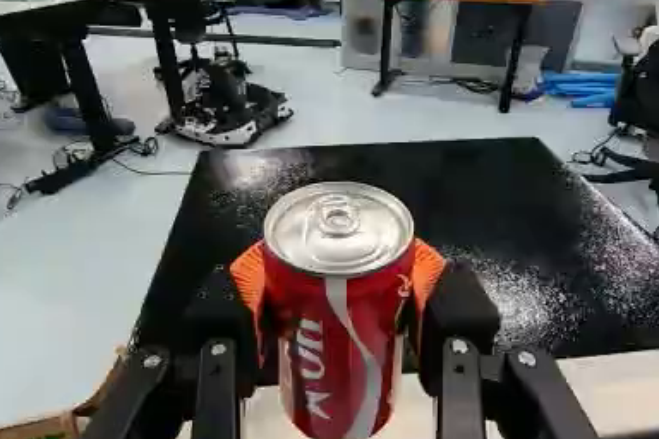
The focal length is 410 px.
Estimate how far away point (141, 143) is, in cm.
226.8
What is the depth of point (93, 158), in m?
2.016
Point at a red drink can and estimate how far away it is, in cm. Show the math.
Position in the image: (337, 239)
Edge pixels: (275, 312), (399, 312)
Apparent span = 399 - 275 = 124 px
Real span ≈ 4.7 cm
Depth = focal length · real span / apparent span = 410 · 4.7 / 124 = 15.5 cm
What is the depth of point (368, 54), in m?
3.374
